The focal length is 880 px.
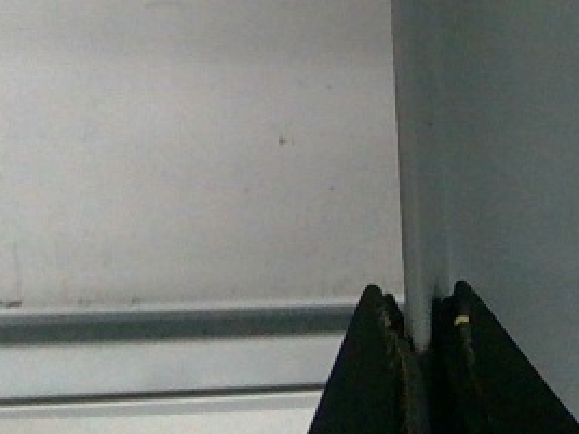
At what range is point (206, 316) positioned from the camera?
21.9 centimetres

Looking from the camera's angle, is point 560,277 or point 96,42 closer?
point 560,277

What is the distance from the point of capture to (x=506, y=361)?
0.273ft

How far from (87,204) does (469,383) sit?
0.519 ft

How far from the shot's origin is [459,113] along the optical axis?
4.58 inches

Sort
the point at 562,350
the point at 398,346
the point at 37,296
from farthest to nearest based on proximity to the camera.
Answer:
the point at 37,296, the point at 562,350, the point at 398,346

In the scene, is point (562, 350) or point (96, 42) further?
point (96, 42)

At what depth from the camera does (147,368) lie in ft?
0.714

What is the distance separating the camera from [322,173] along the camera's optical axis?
230 mm

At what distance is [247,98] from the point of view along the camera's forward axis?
9.21 inches

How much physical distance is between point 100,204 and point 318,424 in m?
0.156

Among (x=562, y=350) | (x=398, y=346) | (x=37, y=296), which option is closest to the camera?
(x=398, y=346)

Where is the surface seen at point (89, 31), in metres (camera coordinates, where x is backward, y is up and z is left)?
(-0.236, 0.051, 0.054)

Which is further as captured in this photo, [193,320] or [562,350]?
[193,320]

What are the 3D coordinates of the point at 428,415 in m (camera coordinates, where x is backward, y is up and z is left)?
(-0.091, -0.020, -0.014)

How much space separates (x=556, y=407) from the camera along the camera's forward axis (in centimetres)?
7.8

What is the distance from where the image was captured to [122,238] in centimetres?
22.2

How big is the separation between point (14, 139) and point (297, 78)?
0.076 metres

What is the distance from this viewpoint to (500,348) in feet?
0.280

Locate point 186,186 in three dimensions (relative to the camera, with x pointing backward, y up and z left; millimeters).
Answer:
(-227, 8, 26)

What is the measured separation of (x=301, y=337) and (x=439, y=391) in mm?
130

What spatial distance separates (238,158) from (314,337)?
1.97 inches
